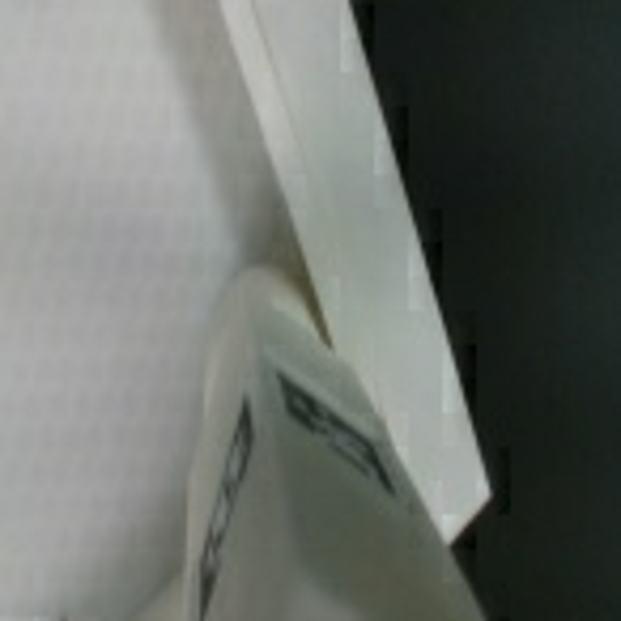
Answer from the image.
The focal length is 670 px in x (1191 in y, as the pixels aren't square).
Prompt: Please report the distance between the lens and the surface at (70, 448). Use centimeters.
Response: 19.5 centimeters.

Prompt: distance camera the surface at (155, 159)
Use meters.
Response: 0.188 meters.

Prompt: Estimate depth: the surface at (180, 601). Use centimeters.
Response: 19.3 centimeters.

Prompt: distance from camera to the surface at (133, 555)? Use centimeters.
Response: 20.1 centimeters.

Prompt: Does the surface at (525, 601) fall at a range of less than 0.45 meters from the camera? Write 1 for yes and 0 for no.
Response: 1

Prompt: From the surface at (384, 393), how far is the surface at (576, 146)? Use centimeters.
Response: 8.0 centimeters.

